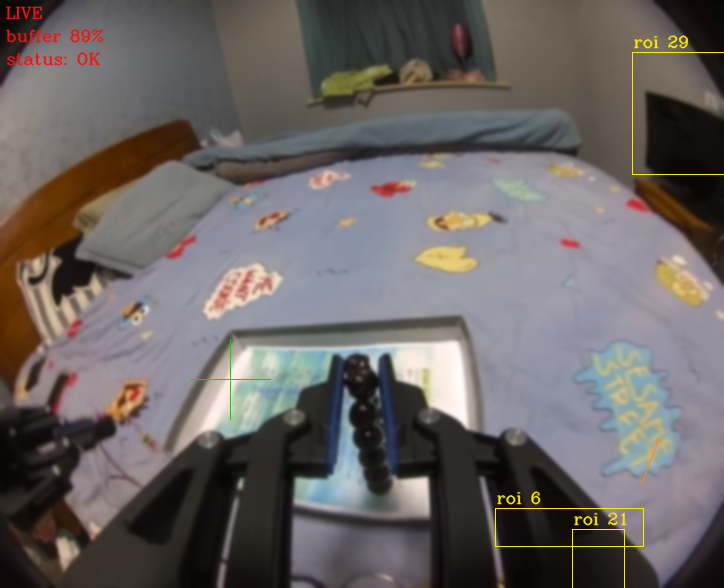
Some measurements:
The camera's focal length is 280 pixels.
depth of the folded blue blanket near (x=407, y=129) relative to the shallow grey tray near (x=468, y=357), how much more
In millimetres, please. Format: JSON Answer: {"answer_mm": 720}
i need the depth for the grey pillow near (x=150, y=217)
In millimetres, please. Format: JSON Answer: {"answer_mm": 772}
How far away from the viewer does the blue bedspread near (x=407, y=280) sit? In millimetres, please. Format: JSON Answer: {"answer_mm": 392}
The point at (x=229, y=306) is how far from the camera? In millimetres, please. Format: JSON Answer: {"answer_mm": 442}
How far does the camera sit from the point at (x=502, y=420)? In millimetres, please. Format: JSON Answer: {"answer_mm": 202}
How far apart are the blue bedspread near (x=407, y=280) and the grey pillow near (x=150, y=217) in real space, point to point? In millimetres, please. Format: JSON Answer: {"answer_mm": 945}
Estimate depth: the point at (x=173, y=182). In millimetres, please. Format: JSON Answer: {"answer_mm": 948}
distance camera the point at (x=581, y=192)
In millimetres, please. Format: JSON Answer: {"answer_mm": 502}
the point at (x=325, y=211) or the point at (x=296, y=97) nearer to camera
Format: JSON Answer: {"answer": "point at (x=325, y=211)"}
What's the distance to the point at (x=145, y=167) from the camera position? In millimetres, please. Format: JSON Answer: {"answer_mm": 1050}
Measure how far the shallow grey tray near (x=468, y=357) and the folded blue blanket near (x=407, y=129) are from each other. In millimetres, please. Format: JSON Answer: {"answer_mm": 1026}
